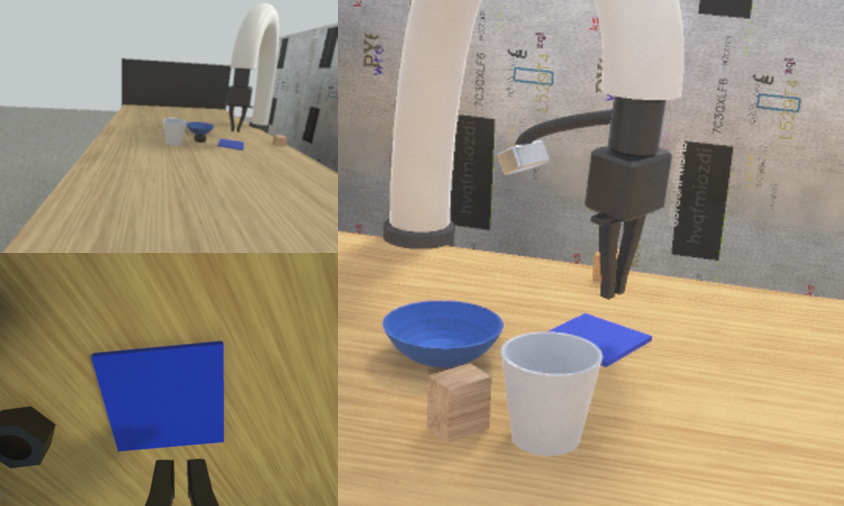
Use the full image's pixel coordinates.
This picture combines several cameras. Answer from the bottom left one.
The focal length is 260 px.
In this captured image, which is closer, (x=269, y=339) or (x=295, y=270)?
(x=295, y=270)

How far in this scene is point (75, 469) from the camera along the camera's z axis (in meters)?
0.224

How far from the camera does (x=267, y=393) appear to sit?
184mm

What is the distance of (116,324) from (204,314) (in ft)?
0.178

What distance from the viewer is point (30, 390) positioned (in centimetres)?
18.2

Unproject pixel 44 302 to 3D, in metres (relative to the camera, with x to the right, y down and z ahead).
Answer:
(-0.073, -0.045, 0.151)

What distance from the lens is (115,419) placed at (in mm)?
189

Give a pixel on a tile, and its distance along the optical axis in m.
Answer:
[163,394], 0.178 m

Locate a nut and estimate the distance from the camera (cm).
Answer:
(16, 446), 19.7 cm

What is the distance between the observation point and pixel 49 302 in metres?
0.151

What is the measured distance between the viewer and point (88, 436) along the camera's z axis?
20.4 centimetres

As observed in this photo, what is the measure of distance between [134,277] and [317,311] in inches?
4.41

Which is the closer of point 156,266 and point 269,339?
point 156,266

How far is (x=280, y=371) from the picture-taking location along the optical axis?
0.574 ft

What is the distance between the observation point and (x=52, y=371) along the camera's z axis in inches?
6.86

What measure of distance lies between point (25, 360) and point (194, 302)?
0.378ft

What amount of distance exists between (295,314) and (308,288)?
0.052ft

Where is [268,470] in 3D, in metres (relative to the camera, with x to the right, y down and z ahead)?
(0.089, 0.081, 0.227)
